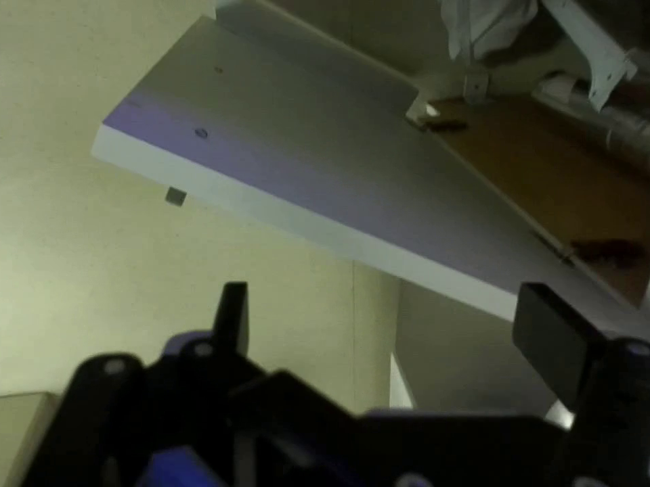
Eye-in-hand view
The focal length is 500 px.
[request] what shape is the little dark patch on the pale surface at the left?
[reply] it's roughly square.
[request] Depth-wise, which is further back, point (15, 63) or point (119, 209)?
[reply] As for point (15, 63) and point (119, 209), the farther away is point (119, 209).
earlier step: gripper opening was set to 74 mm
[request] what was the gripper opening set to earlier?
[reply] 74 mm
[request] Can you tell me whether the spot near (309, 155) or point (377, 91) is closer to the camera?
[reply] Looking at the spot near (309, 155) and point (377, 91), the camera sits closer to the spot near (309, 155).
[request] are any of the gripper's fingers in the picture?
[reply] yes, they are
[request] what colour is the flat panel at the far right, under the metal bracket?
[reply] brown
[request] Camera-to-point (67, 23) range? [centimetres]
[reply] From the viewpoint of this photo, point (67, 23) is 97.4 centimeters away.
